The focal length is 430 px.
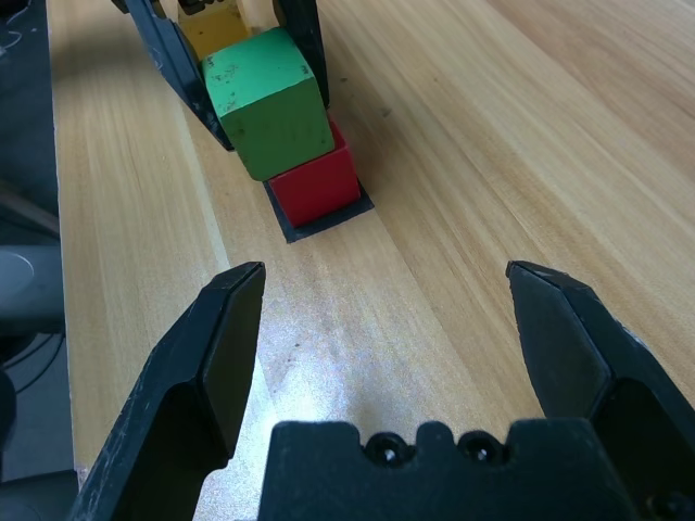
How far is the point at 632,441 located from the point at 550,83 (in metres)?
0.222

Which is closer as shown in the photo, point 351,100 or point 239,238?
point 239,238

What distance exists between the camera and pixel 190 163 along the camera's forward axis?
0.257 m

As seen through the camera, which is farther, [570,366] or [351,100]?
[351,100]

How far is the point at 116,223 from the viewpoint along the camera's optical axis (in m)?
0.242

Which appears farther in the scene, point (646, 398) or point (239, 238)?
point (239, 238)

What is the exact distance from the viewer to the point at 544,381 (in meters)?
0.101

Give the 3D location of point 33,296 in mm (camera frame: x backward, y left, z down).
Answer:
(-416, 303, 36)

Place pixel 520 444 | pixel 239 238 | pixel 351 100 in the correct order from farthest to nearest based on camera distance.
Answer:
pixel 351 100 → pixel 239 238 → pixel 520 444

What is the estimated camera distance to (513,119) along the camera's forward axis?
232mm

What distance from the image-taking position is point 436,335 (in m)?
0.178

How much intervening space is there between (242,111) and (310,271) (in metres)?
0.079

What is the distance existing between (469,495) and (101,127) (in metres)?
0.320

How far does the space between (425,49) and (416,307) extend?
183 millimetres

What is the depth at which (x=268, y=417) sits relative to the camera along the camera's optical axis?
17.4cm

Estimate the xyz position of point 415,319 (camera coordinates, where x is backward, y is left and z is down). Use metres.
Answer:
(-0.183, -0.032, 0.025)

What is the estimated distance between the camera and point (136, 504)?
0.064 m

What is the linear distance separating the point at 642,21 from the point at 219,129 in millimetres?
257

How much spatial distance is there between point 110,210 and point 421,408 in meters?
0.205

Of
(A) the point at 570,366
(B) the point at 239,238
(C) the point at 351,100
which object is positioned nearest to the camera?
(A) the point at 570,366

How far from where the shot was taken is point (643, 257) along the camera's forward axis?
0.179 m

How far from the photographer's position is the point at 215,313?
3.69 inches

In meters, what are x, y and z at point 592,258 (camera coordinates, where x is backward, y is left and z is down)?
(-0.183, -0.108, -0.001)
